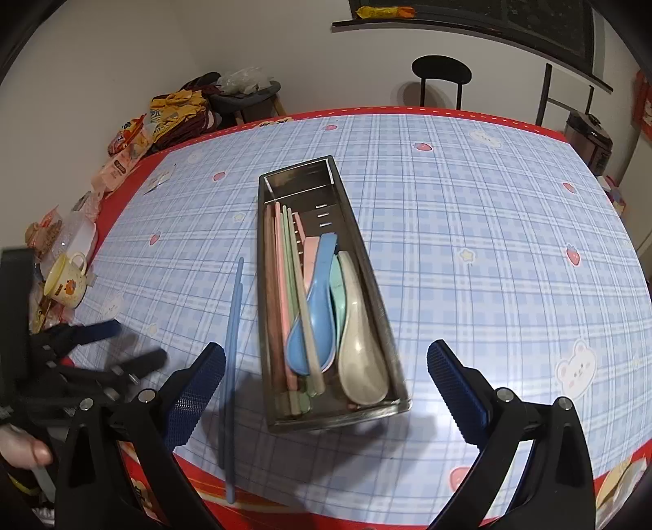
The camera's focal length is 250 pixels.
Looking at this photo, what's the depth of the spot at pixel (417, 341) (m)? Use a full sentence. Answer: The spot at pixel (417, 341) appears at a camera distance of 0.196 m.
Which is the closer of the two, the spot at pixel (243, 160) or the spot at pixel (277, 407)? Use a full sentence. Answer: Comparing the spot at pixel (243, 160) with the spot at pixel (277, 407), the nearer to the camera is the spot at pixel (277, 407).
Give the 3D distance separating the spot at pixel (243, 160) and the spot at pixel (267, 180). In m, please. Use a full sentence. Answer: distance from the spot at pixel (243, 160) to the spot at pixel (267, 180) is roughly 0.168 m
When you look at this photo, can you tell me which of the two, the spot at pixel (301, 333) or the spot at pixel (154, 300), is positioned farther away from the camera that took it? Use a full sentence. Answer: Seen from the camera, of the spot at pixel (301, 333) and the spot at pixel (154, 300) the further one is the spot at pixel (154, 300).
